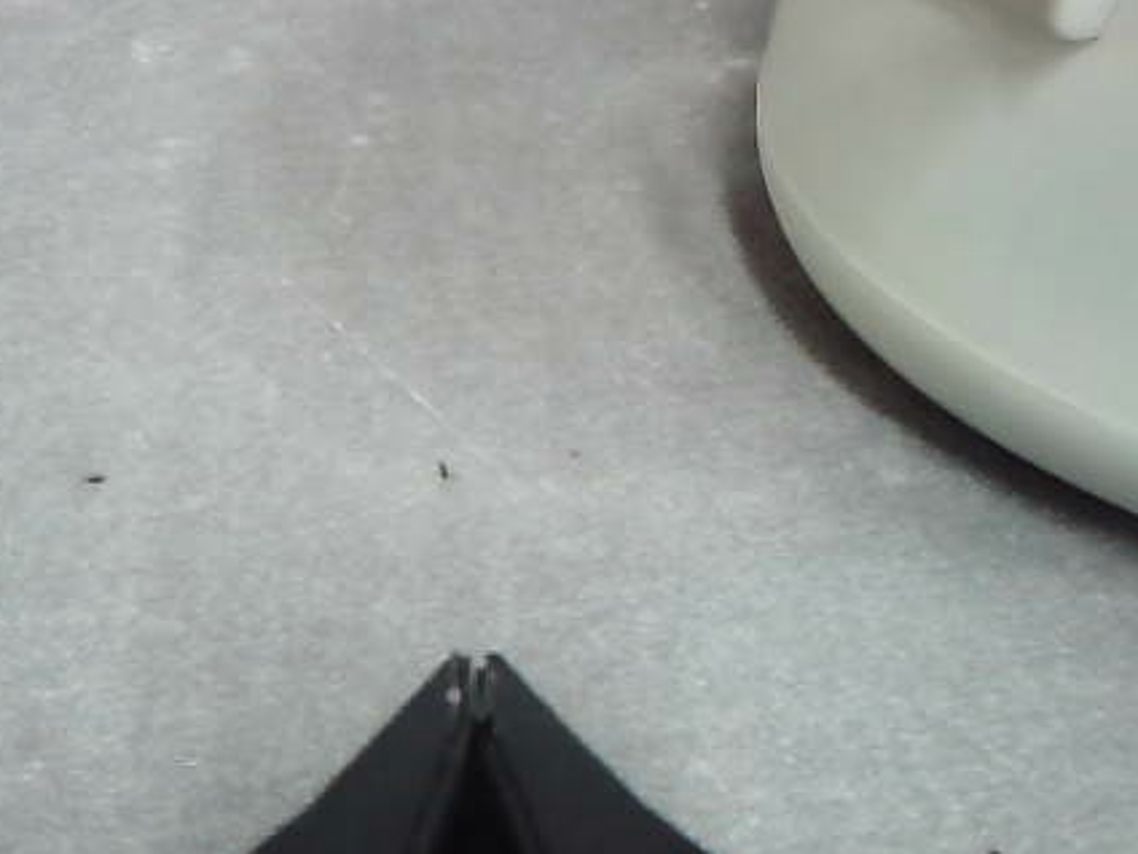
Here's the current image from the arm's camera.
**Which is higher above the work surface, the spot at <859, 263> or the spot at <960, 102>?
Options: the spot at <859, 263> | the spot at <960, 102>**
the spot at <960, 102>

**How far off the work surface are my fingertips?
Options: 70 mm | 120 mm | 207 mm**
70 mm

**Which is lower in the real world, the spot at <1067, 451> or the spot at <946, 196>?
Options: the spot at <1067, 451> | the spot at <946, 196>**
the spot at <1067, 451>

